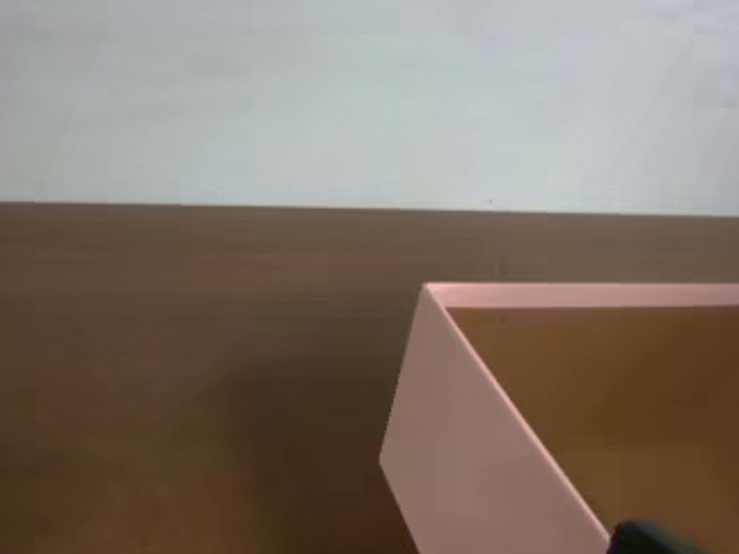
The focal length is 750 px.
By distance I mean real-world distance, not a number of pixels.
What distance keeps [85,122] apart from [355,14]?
0.23 metres

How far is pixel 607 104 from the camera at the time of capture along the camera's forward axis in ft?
2.30

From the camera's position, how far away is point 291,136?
62.2 cm

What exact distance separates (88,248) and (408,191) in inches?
11.47

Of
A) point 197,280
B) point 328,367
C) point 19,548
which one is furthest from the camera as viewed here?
point 197,280

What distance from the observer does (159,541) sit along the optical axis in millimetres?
306

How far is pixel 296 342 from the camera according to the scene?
46.5 centimetres

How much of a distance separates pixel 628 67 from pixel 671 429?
37.9 centimetres

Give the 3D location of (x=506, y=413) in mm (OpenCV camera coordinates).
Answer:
(48, 49, 274)

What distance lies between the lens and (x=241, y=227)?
596mm

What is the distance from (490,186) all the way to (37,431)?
1.562 ft

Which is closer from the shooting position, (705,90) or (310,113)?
(310,113)

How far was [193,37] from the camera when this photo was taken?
561 mm

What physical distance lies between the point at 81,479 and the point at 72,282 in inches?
7.40

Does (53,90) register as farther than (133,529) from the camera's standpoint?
Yes

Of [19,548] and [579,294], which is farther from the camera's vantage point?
[579,294]

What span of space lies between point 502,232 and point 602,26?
0.19 metres

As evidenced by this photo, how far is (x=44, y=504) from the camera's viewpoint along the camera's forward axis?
0.31m

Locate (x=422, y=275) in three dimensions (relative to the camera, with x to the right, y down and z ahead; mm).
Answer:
(37, 0, 574)

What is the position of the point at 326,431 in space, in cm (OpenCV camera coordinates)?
(-2.4, 8.2, 39.3)

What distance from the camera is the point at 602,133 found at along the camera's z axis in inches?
28.20

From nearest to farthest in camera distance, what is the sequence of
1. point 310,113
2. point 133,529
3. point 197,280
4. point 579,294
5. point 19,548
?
point 19,548 < point 133,529 < point 579,294 < point 197,280 < point 310,113

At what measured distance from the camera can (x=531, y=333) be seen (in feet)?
1.20
